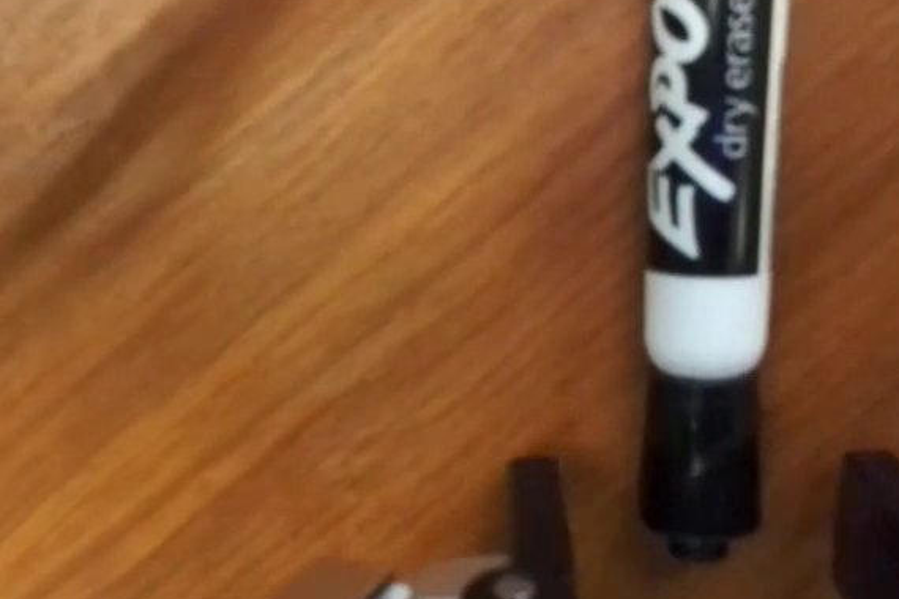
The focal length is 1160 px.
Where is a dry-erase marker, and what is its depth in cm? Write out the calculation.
Position in the image: (713, 65)
Endpoints: (644, 188), (775, 196)
Apparent size = sqrt((775 - 644)**2 + (196 - 188)**2) = 131 px
Actual size ~ 1.8 cm
Distance from the camera = focal length * actual size / apparent size = 1160 * 1.8 / 131 = 15.9 cm
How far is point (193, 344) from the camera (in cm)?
17.6
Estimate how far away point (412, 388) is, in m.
0.18
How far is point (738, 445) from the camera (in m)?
0.17
